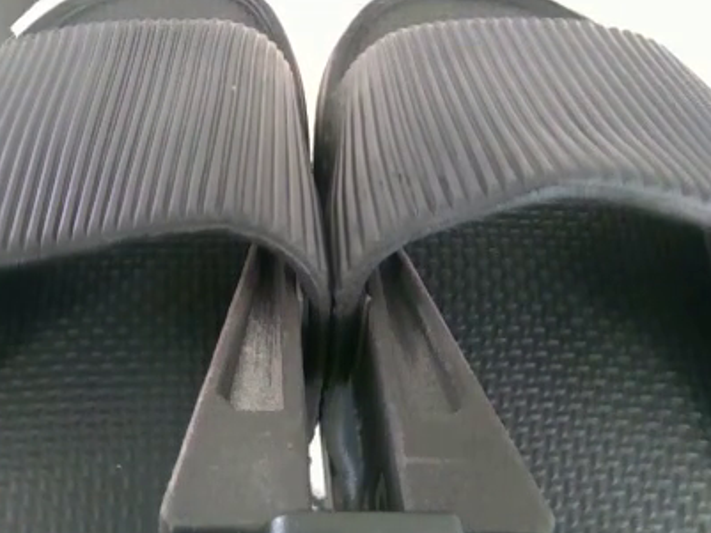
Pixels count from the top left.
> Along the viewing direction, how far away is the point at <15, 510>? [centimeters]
It's roughly 9.5 cm from the lens.
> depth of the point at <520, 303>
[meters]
It's 0.120 m away.
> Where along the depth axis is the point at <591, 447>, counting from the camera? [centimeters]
11.1 cm, roughly.
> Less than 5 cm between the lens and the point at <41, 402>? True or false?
False
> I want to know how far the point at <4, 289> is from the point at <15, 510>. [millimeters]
Roughly 43 mm.
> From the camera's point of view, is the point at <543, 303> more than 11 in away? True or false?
False
